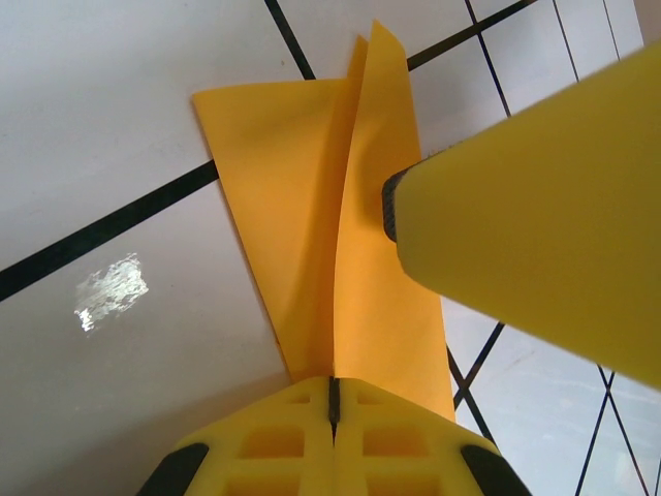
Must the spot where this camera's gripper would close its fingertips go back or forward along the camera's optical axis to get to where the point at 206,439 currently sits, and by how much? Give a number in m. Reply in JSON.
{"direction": "back", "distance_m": 0.029}

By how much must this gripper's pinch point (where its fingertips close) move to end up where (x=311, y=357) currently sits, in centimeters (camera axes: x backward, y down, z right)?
(-0.2, -0.9, -0.5)

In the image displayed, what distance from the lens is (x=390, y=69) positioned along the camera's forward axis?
120mm

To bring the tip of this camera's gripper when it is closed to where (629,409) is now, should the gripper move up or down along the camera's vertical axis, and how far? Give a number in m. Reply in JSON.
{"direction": "down", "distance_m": 0.061}

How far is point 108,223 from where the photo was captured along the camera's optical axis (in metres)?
0.07

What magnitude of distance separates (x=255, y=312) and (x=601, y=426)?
215 millimetres

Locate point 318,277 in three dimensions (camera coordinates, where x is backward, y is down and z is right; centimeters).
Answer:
(-9.8, 0.6, -0.2)

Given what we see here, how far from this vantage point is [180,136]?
0.08 meters

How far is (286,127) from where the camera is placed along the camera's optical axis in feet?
0.32

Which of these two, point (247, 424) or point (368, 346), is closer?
point (247, 424)

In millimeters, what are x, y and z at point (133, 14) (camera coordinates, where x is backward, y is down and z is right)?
(-79, -46, -38)

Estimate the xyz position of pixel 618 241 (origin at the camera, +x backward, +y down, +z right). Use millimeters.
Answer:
(-36, -1, 26)

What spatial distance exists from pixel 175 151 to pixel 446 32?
0.12 metres

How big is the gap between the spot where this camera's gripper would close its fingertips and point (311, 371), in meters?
0.008

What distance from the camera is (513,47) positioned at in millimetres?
188

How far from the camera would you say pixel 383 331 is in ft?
0.35

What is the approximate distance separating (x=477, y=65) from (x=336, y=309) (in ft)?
0.41

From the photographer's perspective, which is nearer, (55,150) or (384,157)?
(55,150)

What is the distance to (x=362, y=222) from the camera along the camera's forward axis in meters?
0.11

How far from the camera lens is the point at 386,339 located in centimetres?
10.7

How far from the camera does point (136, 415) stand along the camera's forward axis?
0.240 feet

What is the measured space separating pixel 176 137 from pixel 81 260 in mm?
30

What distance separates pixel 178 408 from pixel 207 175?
0.05 meters

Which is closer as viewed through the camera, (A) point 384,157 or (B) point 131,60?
(B) point 131,60

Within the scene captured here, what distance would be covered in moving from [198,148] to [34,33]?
32 millimetres

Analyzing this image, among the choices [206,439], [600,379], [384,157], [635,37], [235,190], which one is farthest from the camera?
[635,37]

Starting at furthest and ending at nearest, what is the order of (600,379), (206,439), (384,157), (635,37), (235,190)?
(635,37) → (600,379) → (384,157) → (235,190) → (206,439)
